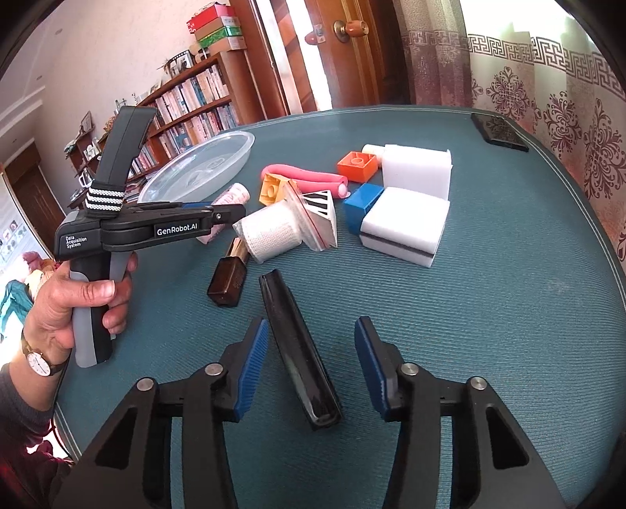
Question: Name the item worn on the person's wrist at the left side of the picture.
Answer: A wristwatch

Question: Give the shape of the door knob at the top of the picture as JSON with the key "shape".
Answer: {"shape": "round"}

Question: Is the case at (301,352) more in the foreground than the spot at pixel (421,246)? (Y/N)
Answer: Y

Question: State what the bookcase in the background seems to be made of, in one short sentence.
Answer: It seems to be made of wood.

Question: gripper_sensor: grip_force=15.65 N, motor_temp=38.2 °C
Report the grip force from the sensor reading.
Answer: 15.65 N

